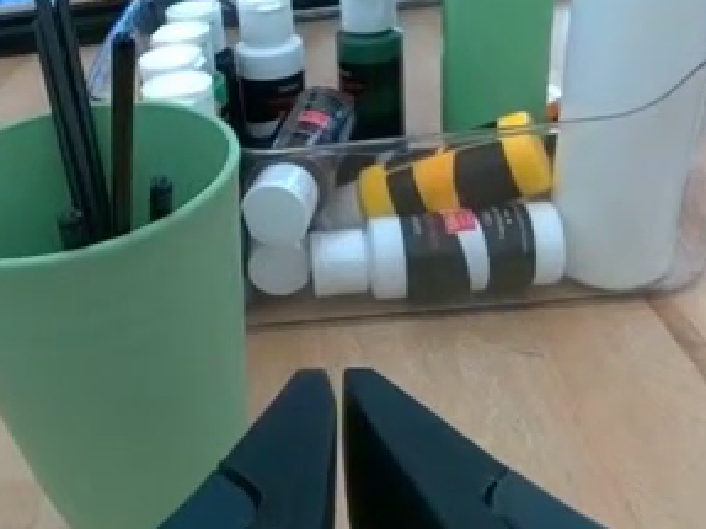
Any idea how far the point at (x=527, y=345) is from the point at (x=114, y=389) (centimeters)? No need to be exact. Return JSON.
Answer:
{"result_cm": 18}
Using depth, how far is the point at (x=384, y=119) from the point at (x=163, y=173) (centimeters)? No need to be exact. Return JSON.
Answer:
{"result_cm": 20}
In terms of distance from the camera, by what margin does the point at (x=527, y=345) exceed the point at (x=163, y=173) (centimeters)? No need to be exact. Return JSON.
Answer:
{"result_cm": 9}
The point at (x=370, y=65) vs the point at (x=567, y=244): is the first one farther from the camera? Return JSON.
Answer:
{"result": true}
